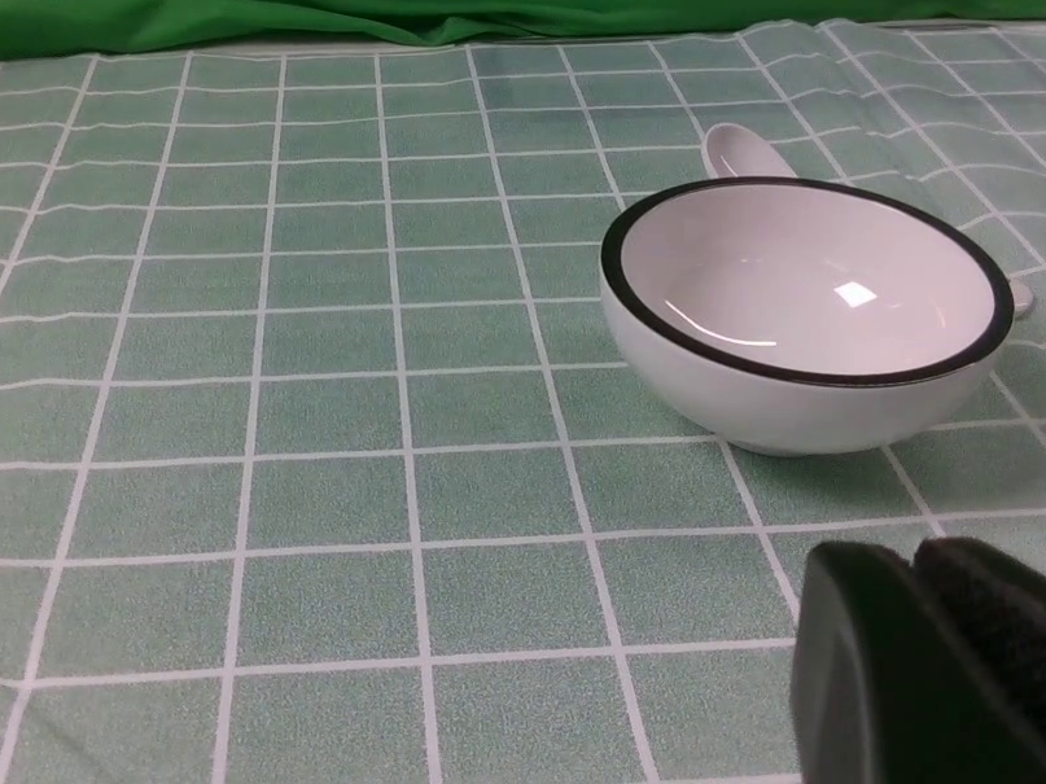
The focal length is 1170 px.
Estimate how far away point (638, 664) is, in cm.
28.6
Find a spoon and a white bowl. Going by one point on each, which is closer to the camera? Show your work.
Spoon: at (740, 153), depth ≈ 46.7 cm
White bowl: at (809, 312), depth ≈ 36.7 cm
Comparison: 36.7 < 46.7
Closer to the camera: white bowl
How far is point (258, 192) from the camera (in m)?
0.485
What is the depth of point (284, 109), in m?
0.550
